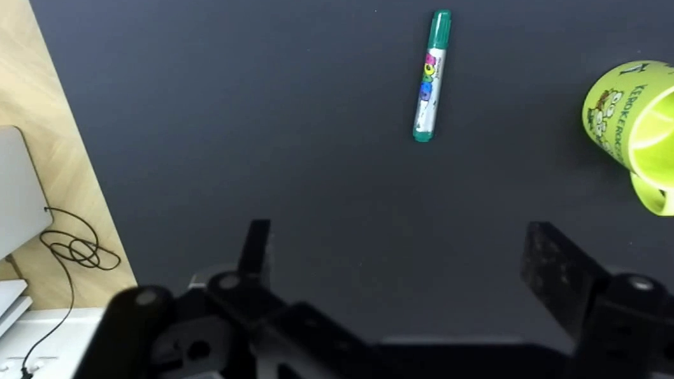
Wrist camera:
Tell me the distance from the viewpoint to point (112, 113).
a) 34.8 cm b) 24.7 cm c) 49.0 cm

c

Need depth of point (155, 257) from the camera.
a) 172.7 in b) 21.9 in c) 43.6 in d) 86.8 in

b

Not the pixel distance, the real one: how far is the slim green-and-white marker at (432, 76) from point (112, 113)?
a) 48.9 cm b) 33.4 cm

b

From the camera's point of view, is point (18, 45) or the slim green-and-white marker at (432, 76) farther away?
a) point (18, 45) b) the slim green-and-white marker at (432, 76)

a

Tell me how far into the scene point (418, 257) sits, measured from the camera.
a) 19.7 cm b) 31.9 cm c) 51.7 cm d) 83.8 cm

c

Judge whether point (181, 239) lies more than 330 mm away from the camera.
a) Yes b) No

a

